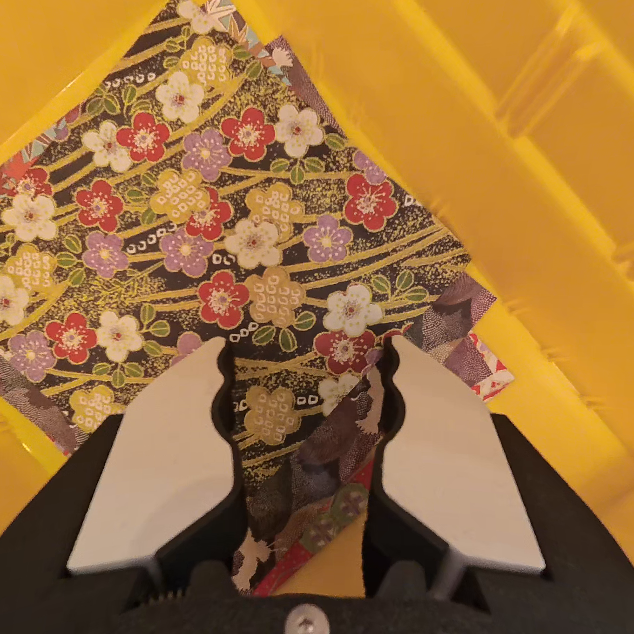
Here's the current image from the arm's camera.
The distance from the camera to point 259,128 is 156 mm.
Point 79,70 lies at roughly 158 mm from the camera.
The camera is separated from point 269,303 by 148 mm.
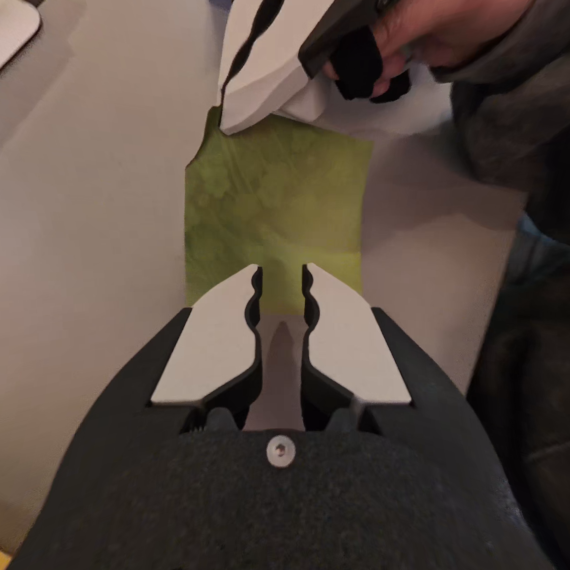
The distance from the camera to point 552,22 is 132 mm.
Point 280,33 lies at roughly 110 mm from the camera.
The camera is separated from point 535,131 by 177 mm.
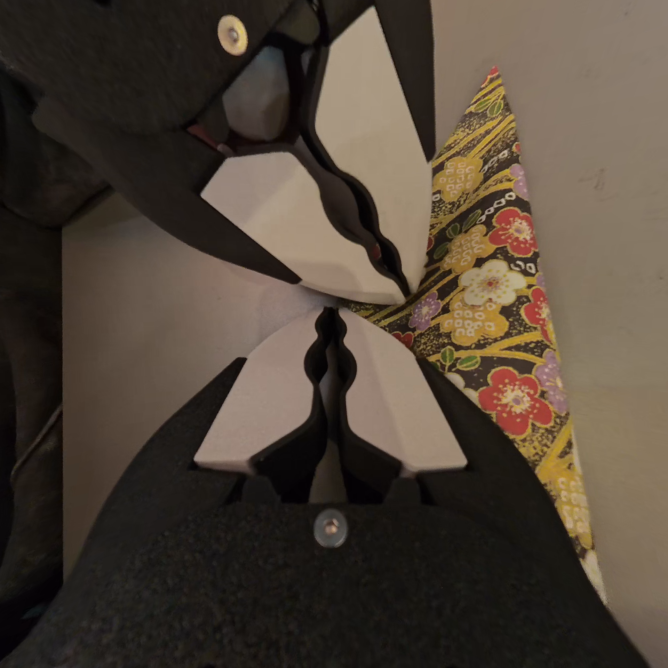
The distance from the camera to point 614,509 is 108 mm.
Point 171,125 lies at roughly 65 mm from the camera.
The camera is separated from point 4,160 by 175 mm.
